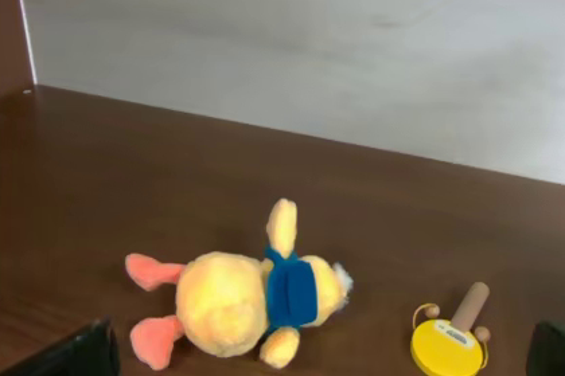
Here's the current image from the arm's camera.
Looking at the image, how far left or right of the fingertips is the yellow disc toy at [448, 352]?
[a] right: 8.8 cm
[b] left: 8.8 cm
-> [a] right: 8.8 cm
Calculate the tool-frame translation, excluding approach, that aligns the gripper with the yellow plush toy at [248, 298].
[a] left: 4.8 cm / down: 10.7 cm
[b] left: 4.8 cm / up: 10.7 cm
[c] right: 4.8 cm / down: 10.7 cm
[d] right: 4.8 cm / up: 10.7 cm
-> [a] left: 4.8 cm / down: 10.7 cm
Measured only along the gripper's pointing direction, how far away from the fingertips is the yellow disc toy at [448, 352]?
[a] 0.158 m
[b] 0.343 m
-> [a] 0.158 m
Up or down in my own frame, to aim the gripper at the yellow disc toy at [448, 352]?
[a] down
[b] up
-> [a] down
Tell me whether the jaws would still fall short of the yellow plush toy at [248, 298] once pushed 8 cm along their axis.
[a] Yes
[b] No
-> [a] Yes
